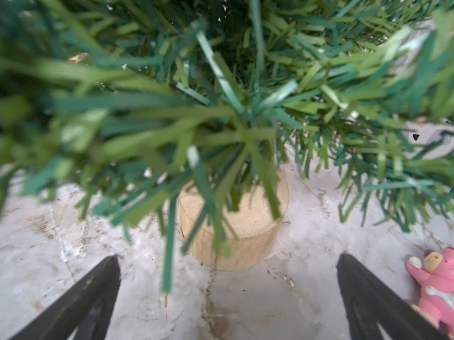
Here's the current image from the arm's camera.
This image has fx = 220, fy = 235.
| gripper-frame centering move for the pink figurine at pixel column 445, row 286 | right by 16.4 cm and down by 8.1 cm |
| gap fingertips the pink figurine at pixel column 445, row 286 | 18.8 cm |
